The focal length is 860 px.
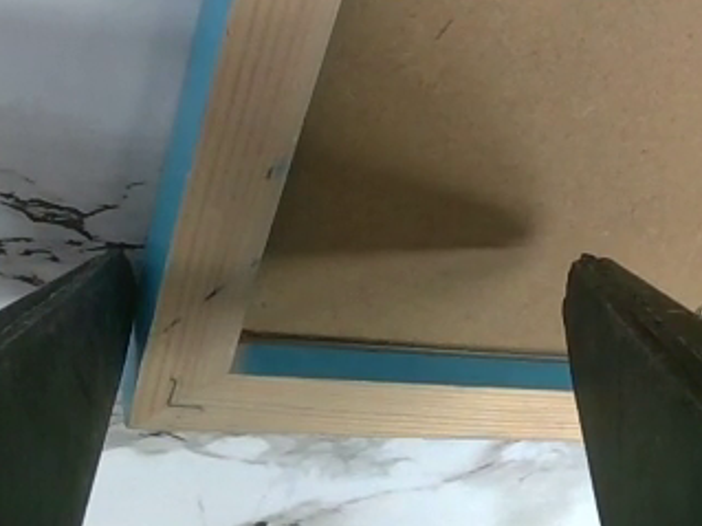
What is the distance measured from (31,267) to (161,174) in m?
0.03

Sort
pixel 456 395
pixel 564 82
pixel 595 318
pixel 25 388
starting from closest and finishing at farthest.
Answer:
1. pixel 25 388
2. pixel 595 318
3. pixel 564 82
4. pixel 456 395

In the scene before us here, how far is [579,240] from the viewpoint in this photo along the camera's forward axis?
6.75 inches

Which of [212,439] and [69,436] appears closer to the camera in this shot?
[69,436]

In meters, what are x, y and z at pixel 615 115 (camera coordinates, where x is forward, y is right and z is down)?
(0.156, 0.049, -0.027)

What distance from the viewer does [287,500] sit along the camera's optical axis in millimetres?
207

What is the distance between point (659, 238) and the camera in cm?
17.6

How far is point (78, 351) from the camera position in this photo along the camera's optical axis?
4.87 inches

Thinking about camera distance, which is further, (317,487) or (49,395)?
(317,487)

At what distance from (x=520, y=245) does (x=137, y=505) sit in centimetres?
10.1

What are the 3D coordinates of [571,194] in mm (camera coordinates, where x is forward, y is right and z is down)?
(164, 43, -13)

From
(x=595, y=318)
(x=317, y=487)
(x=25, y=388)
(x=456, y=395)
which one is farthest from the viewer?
(x=317, y=487)

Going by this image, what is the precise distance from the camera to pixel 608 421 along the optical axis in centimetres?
12.2

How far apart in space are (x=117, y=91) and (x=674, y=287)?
0.12 meters

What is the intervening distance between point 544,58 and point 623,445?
6.7 centimetres

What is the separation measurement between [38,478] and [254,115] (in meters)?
0.06

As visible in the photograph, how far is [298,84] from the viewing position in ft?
0.42

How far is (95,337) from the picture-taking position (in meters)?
0.13

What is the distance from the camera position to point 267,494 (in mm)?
204

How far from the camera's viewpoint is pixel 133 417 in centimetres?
15.5

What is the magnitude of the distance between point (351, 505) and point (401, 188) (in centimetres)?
9.3

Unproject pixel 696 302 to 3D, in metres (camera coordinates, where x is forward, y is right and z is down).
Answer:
(0.189, 0.077, 0.009)

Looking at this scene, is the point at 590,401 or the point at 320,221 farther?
the point at 320,221
